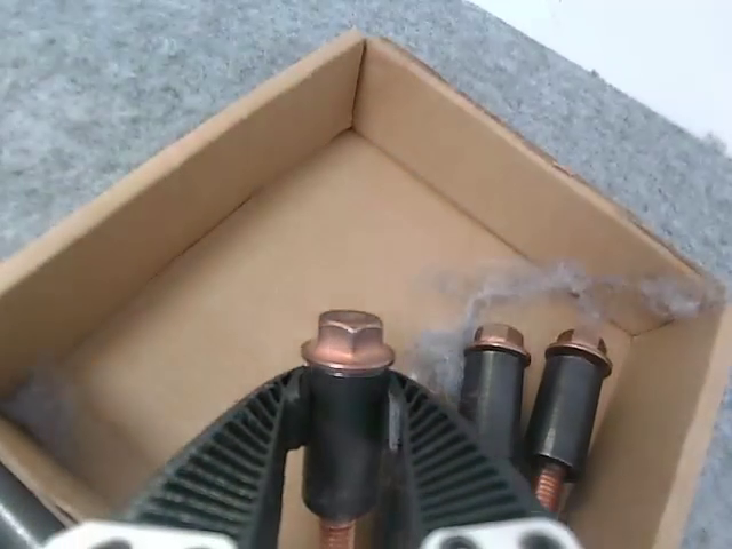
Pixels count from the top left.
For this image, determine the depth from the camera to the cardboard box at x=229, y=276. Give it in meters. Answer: Approximately 0.17 m.
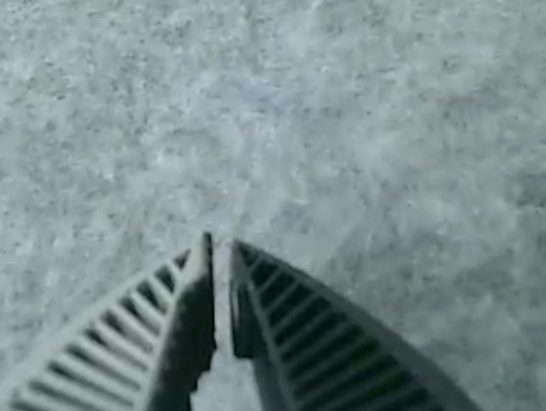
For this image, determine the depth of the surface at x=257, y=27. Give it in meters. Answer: Approximately 0.21 m.
